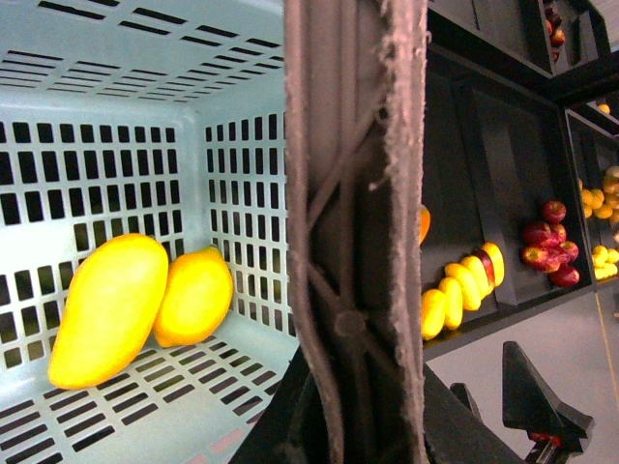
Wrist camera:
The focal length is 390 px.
What distance separates the point at (124, 280) from the camera? Answer in centimetres. Roughly is fine. Reply in plain English. Roughly 26 cm from the viewpoint.
I'd like to know how much farther the point at (206, 65) is than the point at (267, 439) from where the camera is. Answer in centimetres. Roughly is fine. Reply in plain English. Around 17 cm deeper.
From where the camera stands, is the lemon @ (194, 295) or the mango @ (107, 309) closer? Reply in plain English. The nearer one is the mango.
camera to the point at (119, 386) distance pls
Answer in centimetres. Roughly is fine. Reply in plain English. About 29 cm.
Quick one: depth of the point at (92, 359)? Answer in centimetres. Roughly is fine. Reply in plain English. It's 26 cm away.
Let me know the depth of the point at (74, 127). Answer in centimetres. Roughly is fine. Reply in plain English. I'd say 28 cm.
